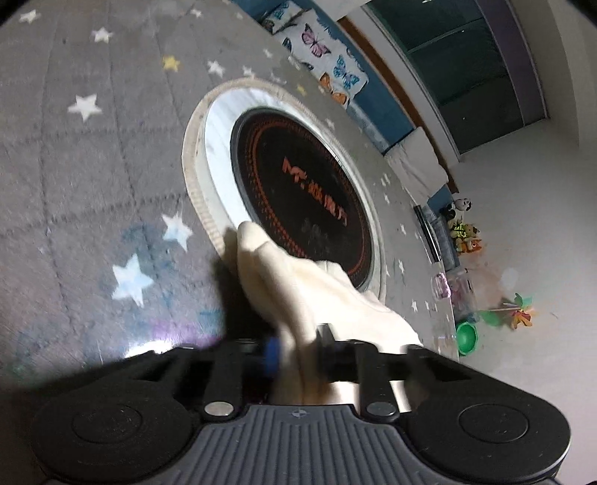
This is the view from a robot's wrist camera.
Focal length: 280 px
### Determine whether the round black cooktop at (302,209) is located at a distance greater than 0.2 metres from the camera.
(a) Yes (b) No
(a) Yes

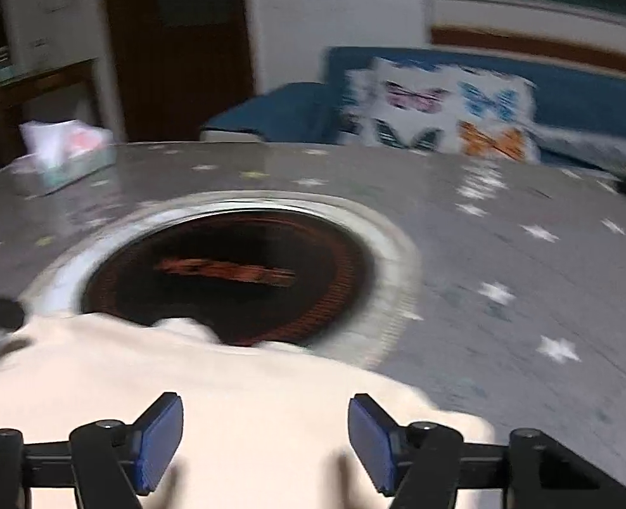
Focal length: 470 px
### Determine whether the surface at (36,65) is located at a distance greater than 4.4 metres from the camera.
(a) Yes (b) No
(b) No

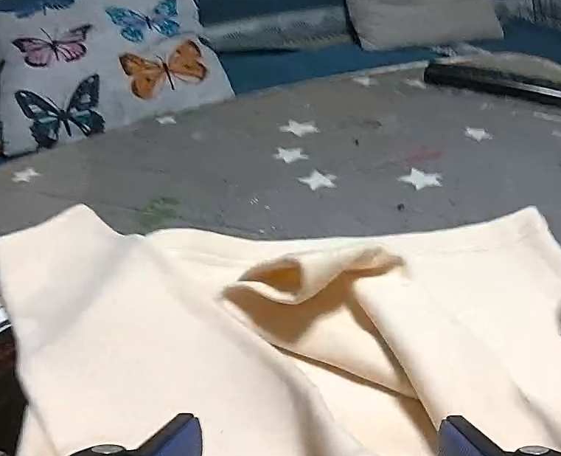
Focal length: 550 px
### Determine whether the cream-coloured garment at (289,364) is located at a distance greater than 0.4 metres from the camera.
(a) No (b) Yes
(a) No

